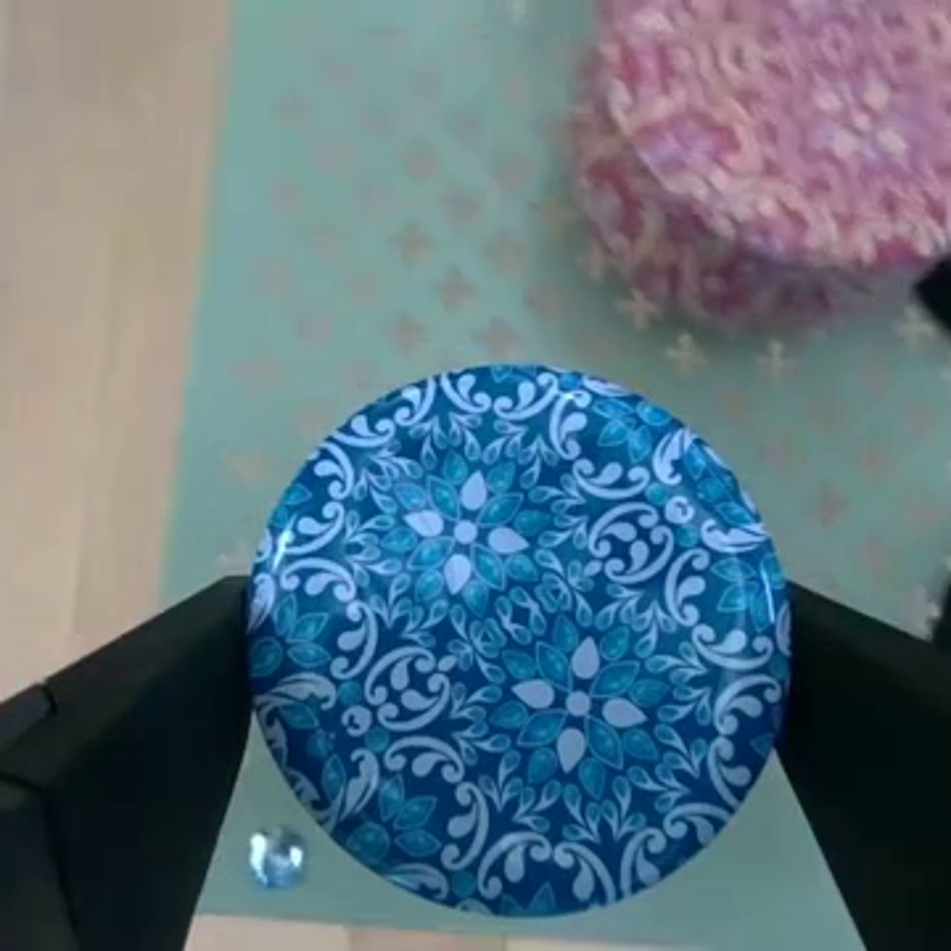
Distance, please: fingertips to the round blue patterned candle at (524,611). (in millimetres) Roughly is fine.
23 millimeters
